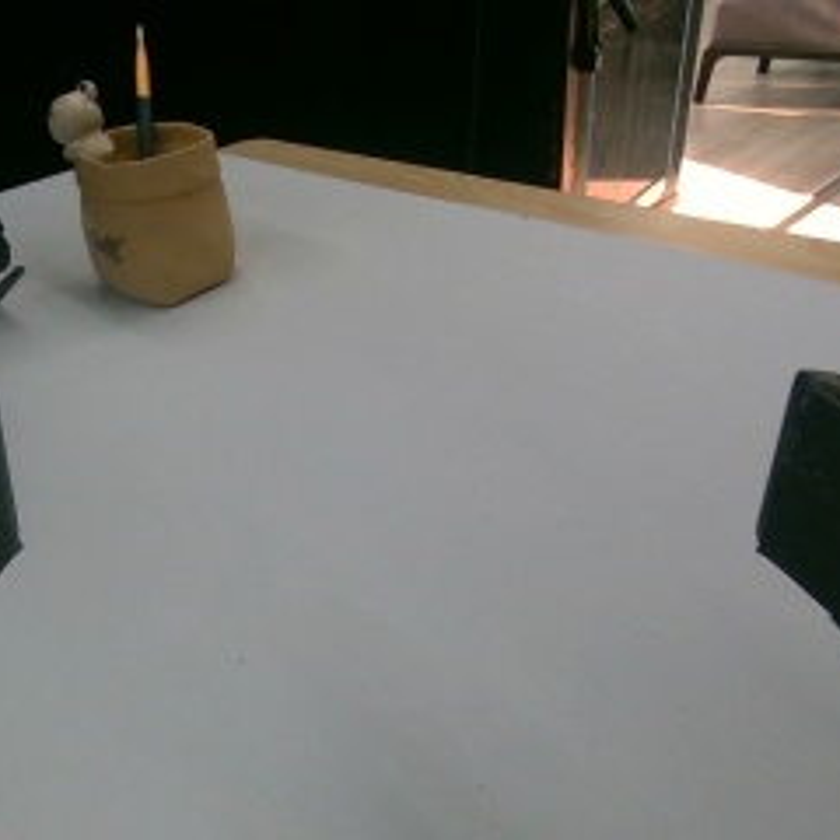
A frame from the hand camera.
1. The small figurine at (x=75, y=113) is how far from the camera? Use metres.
about 0.371m
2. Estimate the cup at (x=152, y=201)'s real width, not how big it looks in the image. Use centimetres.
about 7.3cm
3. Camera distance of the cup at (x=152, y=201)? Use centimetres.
about 36.5cm
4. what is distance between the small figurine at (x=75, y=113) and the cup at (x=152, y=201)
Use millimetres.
about 60mm
